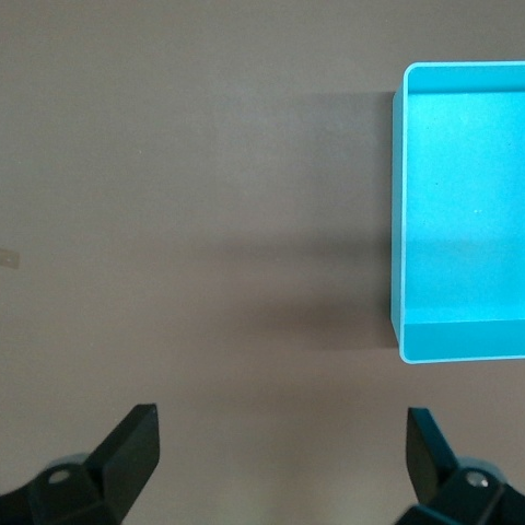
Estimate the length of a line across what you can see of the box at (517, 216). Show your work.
Actual span ≈ 31.8 cm
Endpoints: (517, 62), (517, 358)
Span in the image = 358 - 62 = 296 px
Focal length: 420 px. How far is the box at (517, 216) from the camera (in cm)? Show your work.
Depth = focal length * actual span / span in the image = 420 * 31.8 / 296 = 45.1 cm
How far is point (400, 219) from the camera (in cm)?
46.4
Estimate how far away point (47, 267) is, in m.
0.551
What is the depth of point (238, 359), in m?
0.583
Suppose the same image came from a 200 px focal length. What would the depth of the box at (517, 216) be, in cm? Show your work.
Depth = focal length * actual span / span in the image = 200 * 31.8 / 296 = 21.5 cm
